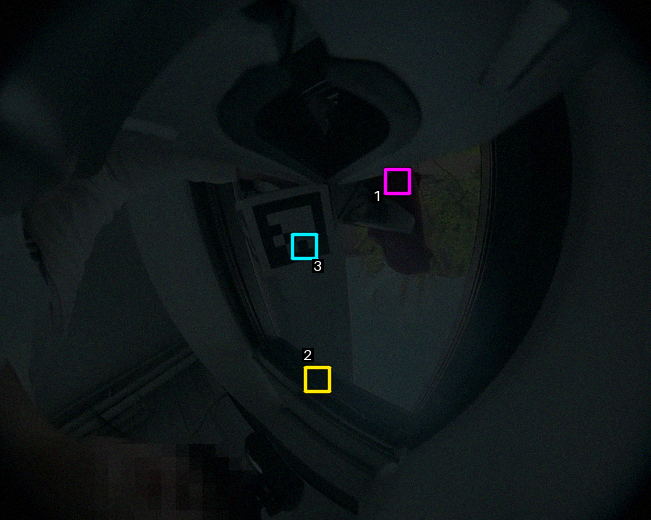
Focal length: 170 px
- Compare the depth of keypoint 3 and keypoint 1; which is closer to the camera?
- Keypoint 3 is the nearer one.
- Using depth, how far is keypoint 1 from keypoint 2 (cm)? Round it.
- Around 65 cm, point to point.
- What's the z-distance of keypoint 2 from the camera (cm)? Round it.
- 53 cm or so.
